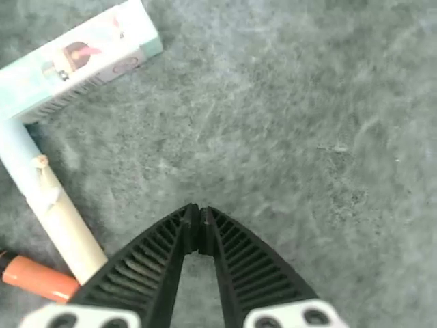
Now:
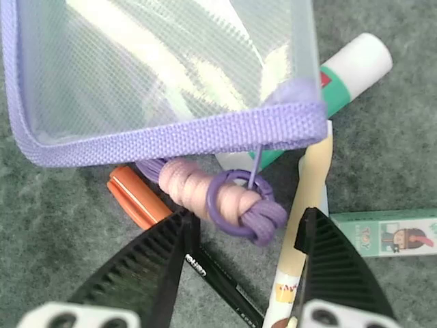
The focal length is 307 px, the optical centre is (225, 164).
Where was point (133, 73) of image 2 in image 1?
out of view
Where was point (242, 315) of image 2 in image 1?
out of view
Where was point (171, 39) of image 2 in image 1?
out of view
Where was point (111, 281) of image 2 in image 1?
on the gripper
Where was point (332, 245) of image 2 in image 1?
on the gripper
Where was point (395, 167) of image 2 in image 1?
[57, 1]
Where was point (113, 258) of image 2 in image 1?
on the gripper
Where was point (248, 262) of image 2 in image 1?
out of view
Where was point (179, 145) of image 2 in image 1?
out of view
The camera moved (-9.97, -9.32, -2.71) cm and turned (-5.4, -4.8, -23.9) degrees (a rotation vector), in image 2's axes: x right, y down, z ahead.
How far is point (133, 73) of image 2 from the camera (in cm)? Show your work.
In image 1: out of view, so can't triangulate
Depth by eye ~ 14.6 cm
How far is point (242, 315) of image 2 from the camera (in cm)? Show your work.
In image 1: out of view, so can't triangulate
Depth by eye ~ 14.7 cm
